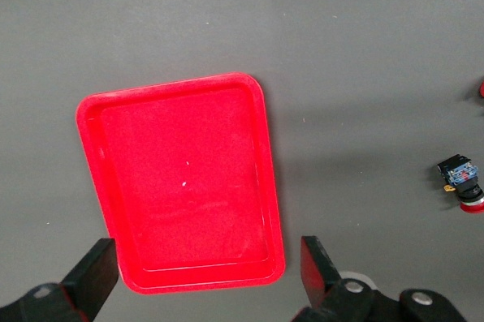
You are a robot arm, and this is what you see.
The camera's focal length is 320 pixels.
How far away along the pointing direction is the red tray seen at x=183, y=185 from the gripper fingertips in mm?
321

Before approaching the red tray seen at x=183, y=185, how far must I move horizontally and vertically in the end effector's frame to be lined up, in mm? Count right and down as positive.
-63, 38

